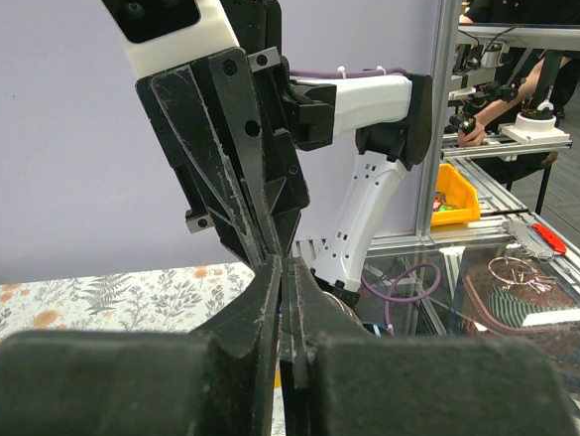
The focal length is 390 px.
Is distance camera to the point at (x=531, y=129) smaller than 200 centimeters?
yes

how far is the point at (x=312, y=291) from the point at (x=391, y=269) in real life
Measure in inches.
29.0 inches

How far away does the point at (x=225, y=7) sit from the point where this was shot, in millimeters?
253 millimeters

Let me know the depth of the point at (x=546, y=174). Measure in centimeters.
166.7 centimeters

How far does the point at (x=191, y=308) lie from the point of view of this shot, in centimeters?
72.8 centimeters

